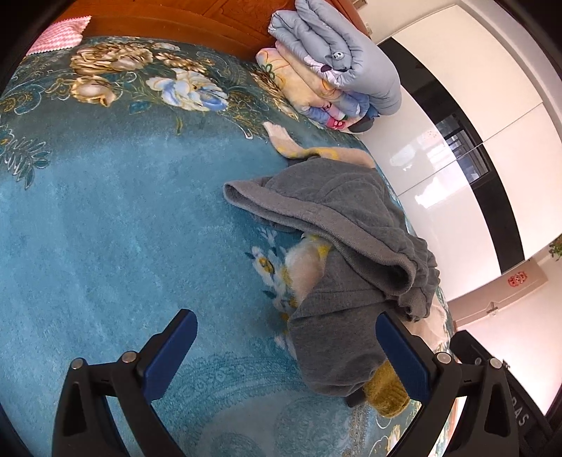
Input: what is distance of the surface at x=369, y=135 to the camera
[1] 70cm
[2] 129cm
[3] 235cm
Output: [2] 129cm
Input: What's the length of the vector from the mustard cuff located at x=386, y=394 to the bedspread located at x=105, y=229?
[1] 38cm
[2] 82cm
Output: [1] 38cm
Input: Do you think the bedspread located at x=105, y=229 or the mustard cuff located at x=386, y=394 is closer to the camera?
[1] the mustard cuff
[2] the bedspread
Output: [2] the bedspread
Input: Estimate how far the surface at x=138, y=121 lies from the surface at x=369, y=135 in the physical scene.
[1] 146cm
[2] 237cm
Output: [1] 146cm
